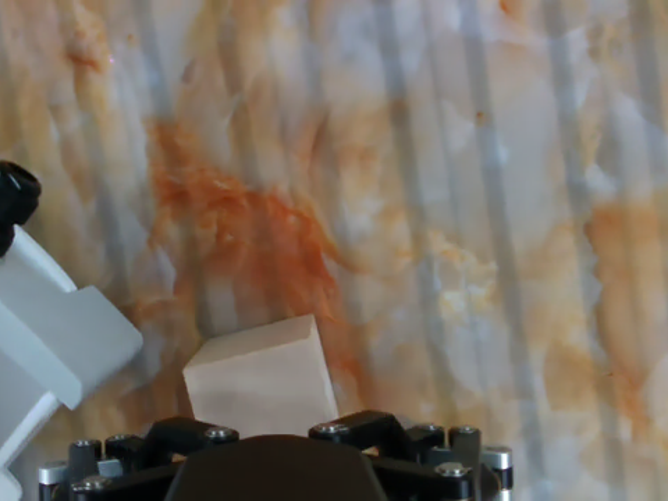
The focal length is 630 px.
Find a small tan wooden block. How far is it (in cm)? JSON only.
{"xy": [259, 383], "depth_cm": 27.1}
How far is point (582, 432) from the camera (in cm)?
32.9
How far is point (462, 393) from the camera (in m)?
0.331
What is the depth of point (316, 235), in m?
0.329
